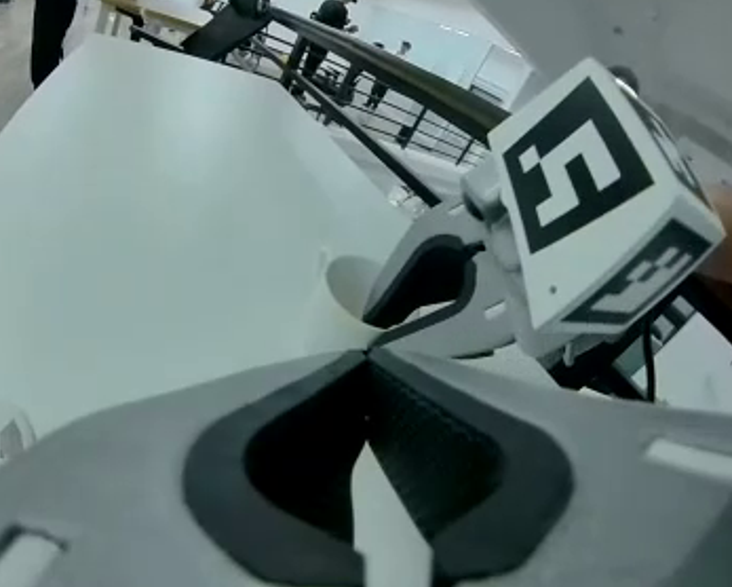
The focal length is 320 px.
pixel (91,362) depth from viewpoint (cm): 18
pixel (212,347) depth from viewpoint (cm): 23
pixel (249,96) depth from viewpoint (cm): 67
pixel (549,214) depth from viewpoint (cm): 10
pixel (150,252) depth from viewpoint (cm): 25
